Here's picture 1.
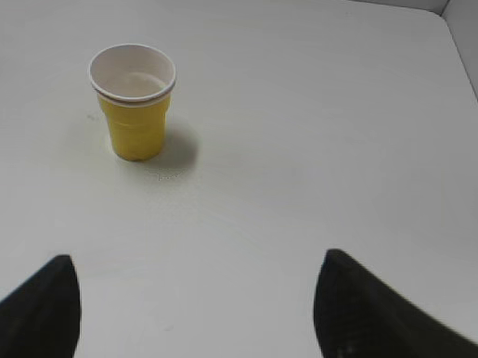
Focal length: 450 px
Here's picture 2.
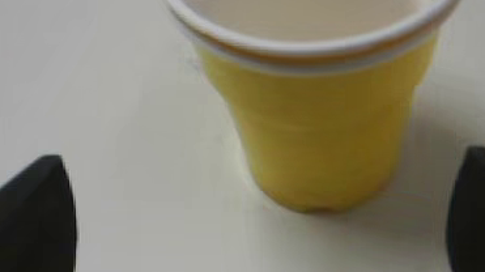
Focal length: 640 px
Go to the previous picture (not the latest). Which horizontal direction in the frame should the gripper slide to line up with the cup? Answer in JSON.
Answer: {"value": "left"}
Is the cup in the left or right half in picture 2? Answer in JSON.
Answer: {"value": "right"}
